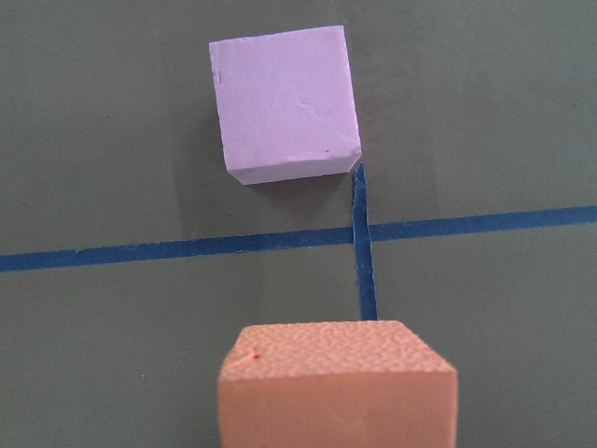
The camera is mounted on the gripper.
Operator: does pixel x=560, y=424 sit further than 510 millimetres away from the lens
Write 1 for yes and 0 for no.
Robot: 0
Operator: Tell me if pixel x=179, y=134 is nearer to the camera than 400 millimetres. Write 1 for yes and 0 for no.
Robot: 1
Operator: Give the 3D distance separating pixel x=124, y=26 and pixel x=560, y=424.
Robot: approx. 346 millimetres
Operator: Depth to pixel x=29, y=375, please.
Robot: approx. 251 millimetres
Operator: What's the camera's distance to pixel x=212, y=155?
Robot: approx. 254 millimetres
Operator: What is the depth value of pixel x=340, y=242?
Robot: approx. 252 millimetres
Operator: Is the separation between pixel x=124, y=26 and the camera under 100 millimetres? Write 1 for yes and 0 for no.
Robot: 0
